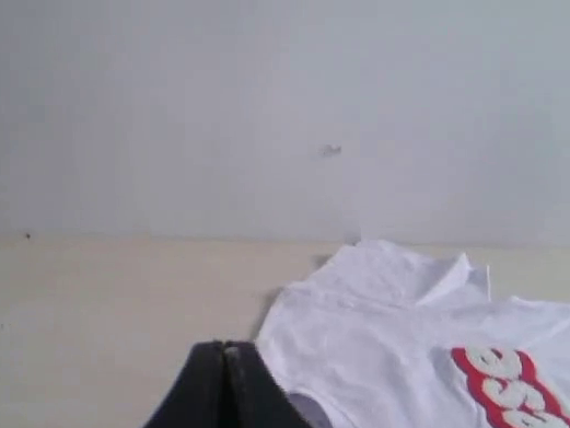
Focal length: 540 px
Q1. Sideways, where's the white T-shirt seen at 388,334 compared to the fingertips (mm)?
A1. Maybe 165 mm right.

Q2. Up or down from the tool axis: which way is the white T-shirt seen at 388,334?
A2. It's down in the gripper's frame.

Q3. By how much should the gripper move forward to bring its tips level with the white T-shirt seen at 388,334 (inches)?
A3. Estimated 14.2 in.

